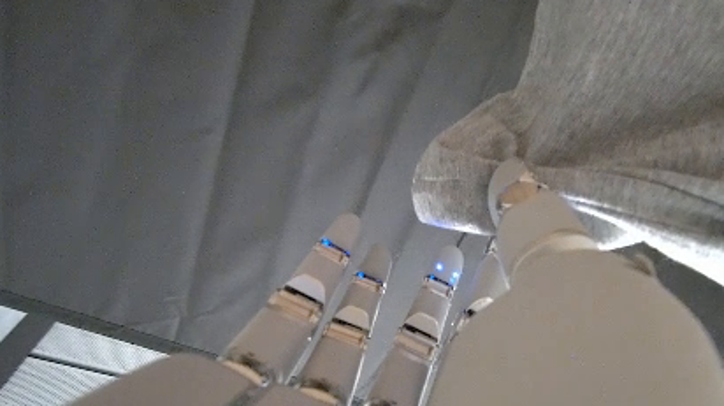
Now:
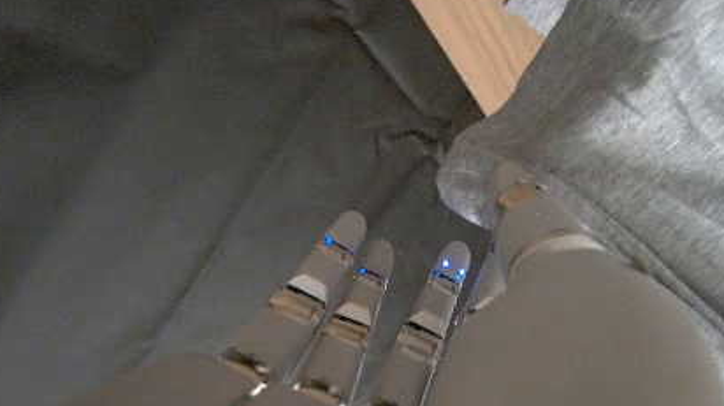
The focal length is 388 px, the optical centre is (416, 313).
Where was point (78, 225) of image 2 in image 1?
[393, 92]
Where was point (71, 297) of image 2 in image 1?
[387, 135]
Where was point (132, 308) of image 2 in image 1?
[412, 141]
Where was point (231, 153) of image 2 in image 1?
[468, 39]
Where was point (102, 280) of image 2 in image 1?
[401, 124]
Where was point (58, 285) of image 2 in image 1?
[382, 128]
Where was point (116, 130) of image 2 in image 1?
[415, 34]
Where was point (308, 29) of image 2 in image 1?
out of view
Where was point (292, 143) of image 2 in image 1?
[502, 26]
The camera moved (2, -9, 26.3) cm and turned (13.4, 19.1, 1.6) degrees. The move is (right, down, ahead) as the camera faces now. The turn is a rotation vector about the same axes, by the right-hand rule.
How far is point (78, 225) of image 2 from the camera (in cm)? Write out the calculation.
Same point in image 1: (393, 92)
Lens distortion: small, but non-square pixels can throw off triangulation
Estimated depth ≈ 27.0 cm
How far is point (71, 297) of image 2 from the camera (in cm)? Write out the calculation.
Same point in image 1: (387, 135)
Lens distortion: small, but non-square pixels can throw off triangulation
Estimated depth ≈ 28.4 cm
